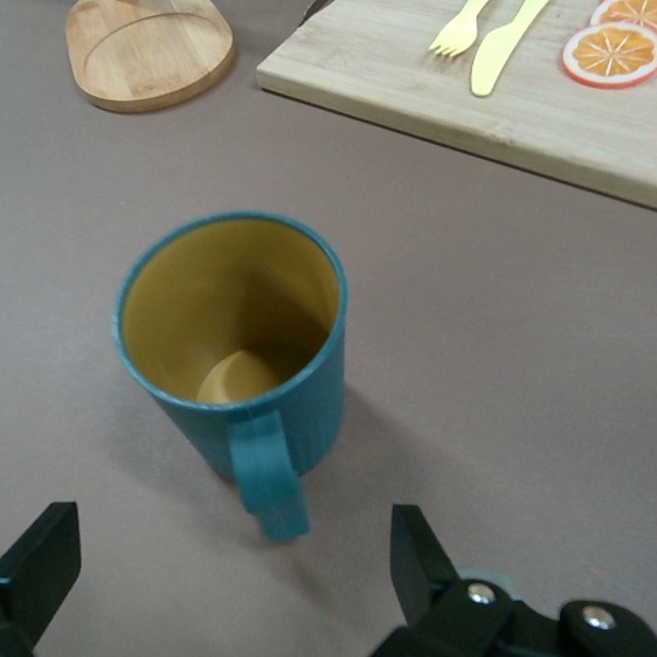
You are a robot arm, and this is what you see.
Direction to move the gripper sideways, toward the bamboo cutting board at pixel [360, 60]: right.
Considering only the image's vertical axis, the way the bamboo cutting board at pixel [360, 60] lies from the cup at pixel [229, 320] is up.
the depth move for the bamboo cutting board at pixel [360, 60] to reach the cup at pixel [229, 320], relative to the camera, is closer
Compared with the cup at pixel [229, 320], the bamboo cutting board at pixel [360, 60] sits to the right in the photo.
